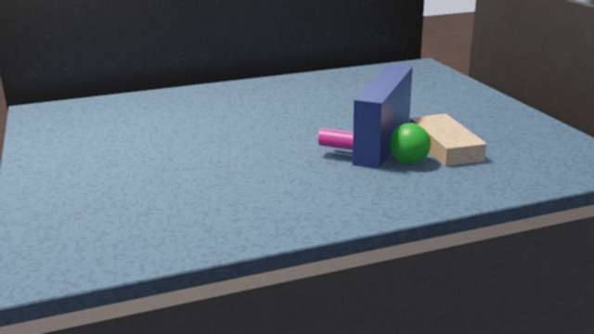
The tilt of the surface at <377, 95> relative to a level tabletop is 0 degrees.
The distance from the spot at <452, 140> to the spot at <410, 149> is 9 cm.
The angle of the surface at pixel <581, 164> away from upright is 90 degrees.
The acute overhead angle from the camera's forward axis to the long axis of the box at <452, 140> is 14 degrees.
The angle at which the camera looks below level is 25 degrees.
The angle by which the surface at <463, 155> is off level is 90 degrees.
